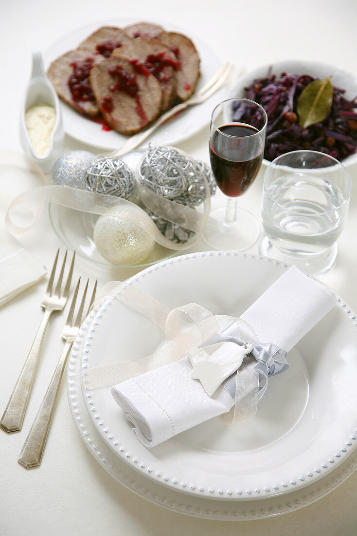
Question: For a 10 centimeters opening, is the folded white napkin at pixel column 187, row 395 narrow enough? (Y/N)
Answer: Y.

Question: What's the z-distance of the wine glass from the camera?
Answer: Approximately 74.1 centimeters.

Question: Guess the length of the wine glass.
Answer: That's around 15.9 centimeters.

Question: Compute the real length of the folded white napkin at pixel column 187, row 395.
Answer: around 20.2 centimeters

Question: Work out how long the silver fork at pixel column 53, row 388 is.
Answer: Probably 17.9 centimeters.

